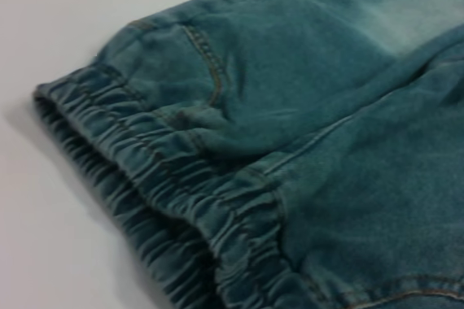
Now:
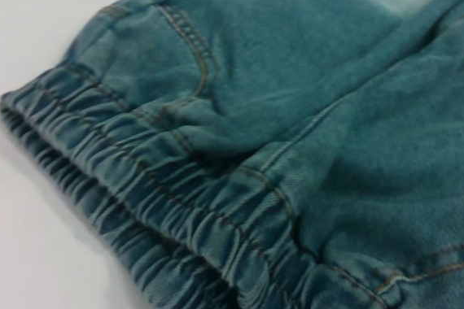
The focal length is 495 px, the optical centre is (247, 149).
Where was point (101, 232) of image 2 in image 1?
[115, 214]
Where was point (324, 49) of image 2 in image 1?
[325, 77]
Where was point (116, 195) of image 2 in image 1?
[133, 180]
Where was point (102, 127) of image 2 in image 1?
[124, 121]
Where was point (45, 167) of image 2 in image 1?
[69, 152]
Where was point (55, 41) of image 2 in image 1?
[87, 46]
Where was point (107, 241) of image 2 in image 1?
[119, 222]
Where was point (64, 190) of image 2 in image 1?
[85, 174]
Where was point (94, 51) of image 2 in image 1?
[122, 57]
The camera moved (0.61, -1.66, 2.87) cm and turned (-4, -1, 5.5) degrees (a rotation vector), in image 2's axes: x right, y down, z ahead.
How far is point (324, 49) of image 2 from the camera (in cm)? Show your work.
Match in image 1: (325, 77)
Lens distortion: small
With the camera's turn undone = (325, 77) rotated by (4, 1, -5.5) degrees = (326, 33)
Disparity in y = 33 − 49 = -16 px
Pixels from centre = 33 − 149 = -116 px
Depth = (focal length × move down − pixels from centre × move ahead) / disparity = (495 × (-1.66) − (-116) × 2.87) / (-16) = (-821.7 − (-332.92)) / (-16) = -488.78 / (-16) = 30.5 cm
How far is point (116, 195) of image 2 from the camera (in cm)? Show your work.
Match in image 1: (133, 180)
Lens distortion: small
With the camera's turn undone = (133, 180) rotated by (4, 1, -5.5) degrees = (144, 156)
Disparity in y = 156 − 195 = -39 px
Pixels from centre = 156 − 149 = 7 px
Depth = (focal length × move down − pixels from centre × move ahead) / disparity = (495 × (-1.66) − 7 × 2.87) / (-39) = (-821.7 − 20.09) / (-39) = -841.79 / (-39) = 21.6 cm
